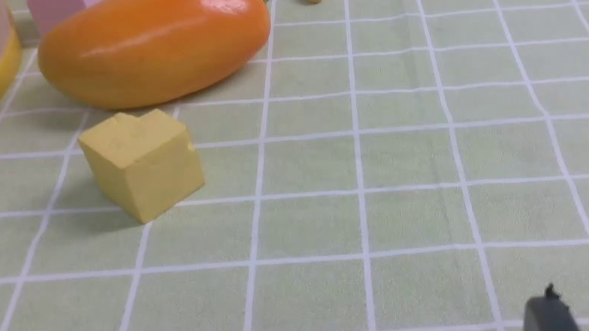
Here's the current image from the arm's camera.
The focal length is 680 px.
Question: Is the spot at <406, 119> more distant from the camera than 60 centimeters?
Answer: No

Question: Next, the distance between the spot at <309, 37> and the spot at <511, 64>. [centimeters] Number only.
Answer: 12.4

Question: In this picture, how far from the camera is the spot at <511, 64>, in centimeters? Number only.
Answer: 37.9

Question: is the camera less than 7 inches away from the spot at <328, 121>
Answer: No

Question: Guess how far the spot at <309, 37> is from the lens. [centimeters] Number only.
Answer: 42.4

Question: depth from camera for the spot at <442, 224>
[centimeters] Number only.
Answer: 29.5

